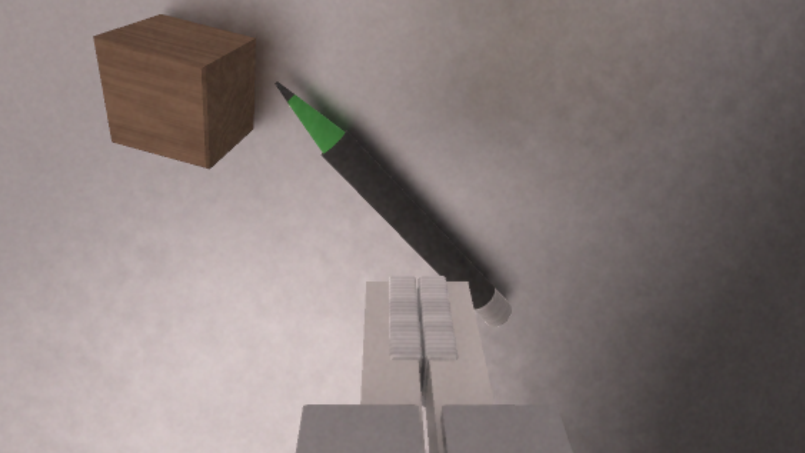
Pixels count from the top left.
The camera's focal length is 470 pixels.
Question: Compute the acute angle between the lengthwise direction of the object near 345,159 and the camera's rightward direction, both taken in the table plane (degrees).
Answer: 48°

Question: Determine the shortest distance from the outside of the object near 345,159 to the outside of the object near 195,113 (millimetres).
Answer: 10 mm

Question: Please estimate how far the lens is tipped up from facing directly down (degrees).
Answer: 37°

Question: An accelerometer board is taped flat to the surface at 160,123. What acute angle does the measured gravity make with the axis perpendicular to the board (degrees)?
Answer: 0°

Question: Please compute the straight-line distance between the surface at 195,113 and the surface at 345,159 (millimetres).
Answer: 52 mm

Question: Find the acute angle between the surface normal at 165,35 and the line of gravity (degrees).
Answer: 90°

